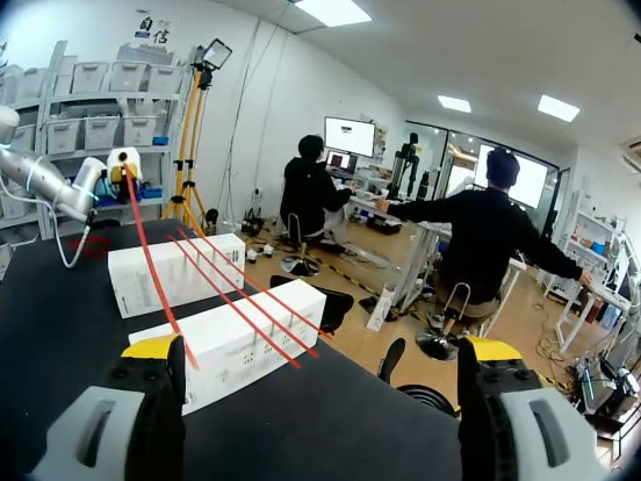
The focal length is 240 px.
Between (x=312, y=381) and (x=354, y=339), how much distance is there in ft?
4.30

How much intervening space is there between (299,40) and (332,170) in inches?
77.56

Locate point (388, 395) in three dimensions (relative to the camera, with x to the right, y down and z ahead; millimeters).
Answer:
(105, 243, 317)

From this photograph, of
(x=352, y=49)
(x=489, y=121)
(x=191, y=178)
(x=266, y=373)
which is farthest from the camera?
(x=489, y=121)

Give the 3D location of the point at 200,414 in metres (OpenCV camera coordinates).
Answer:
(-0.156, 0.226, 0.230)

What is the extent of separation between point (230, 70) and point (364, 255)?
8.279ft

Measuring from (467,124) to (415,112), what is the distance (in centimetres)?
137.2

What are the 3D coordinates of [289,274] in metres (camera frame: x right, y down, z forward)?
(-0.270, 0.301, 2.125)

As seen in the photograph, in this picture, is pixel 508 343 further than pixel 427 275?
No

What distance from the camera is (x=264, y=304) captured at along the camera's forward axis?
0.32 metres

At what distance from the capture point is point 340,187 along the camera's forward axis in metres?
2.08

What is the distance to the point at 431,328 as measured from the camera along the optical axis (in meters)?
1.72

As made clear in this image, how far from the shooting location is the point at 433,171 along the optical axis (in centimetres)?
510.3

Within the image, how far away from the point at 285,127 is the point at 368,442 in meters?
3.30

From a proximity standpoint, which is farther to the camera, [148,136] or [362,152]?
[362,152]

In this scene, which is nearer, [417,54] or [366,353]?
[366,353]

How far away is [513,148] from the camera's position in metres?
3.80

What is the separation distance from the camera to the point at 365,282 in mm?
2261

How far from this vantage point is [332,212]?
6.423ft

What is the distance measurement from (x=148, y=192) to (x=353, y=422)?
2105 millimetres

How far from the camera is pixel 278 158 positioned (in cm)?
310.7

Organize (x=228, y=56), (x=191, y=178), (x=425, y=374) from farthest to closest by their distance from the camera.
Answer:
(x=191, y=178), (x=228, y=56), (x=425, y=374)

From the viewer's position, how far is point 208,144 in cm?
227.0
